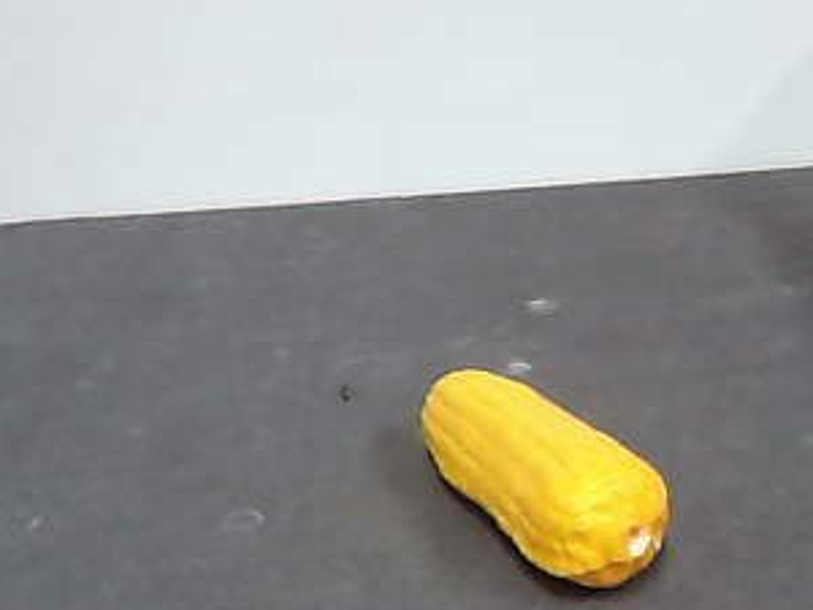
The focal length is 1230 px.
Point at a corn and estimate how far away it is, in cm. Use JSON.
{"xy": [543, 475], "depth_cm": 38.2}
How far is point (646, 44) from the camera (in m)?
0.74
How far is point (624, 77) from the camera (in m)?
0.74
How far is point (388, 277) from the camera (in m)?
0.64
